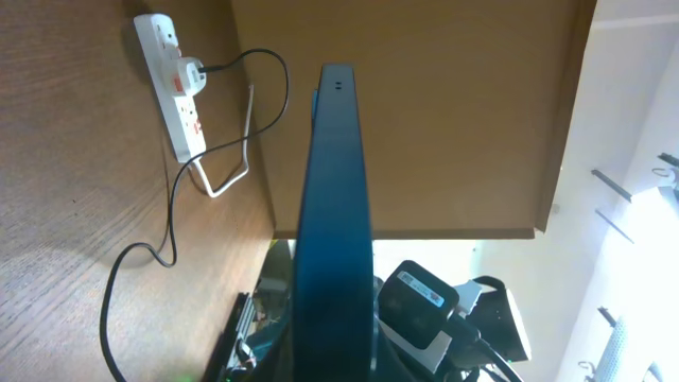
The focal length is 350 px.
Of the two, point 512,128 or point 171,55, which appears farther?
point 512,128

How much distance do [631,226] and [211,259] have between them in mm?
2884

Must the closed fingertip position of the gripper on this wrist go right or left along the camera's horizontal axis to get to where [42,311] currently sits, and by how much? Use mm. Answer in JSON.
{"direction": "left", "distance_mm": 258}

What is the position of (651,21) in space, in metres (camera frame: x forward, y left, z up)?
(2.045, -1.864, 1.017)

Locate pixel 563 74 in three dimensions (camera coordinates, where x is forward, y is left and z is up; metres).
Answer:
(0.780, -0.511, 0.268)

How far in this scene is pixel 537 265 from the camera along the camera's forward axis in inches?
111.98

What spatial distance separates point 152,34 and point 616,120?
2.820 meters

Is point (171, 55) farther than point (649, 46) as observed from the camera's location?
No

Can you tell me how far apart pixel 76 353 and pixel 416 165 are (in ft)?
2.556

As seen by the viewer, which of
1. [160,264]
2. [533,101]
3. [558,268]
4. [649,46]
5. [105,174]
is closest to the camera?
[105,174]

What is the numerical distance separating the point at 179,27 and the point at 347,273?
0.619 m

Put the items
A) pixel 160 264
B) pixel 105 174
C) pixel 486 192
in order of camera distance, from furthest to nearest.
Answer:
pixel 486 192 → pixel 160 264 → pixel 105 174

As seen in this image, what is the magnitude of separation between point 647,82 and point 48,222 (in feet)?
9.849

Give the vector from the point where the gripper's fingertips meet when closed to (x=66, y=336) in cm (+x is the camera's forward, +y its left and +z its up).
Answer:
(22.2, 25.4, -10.2)

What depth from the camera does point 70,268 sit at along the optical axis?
327 mm

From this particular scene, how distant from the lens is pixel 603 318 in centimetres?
285.9

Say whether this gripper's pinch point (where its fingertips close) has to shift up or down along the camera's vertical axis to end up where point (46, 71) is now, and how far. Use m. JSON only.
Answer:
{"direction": "up", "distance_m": 0.144}

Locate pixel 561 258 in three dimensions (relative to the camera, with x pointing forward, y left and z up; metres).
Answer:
(2.783, -1.804, -0.542)

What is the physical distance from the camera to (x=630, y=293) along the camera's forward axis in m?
2.489

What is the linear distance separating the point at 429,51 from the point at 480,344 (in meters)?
0.690

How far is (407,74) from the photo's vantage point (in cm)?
81.1

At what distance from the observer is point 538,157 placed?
876mm

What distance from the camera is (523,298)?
2.977 meters

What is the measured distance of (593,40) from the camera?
2.112 meters

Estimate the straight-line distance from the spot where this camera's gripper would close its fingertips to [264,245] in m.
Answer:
0.865

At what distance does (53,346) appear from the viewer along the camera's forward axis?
30.5 centimetres

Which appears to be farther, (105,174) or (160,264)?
(160,264)
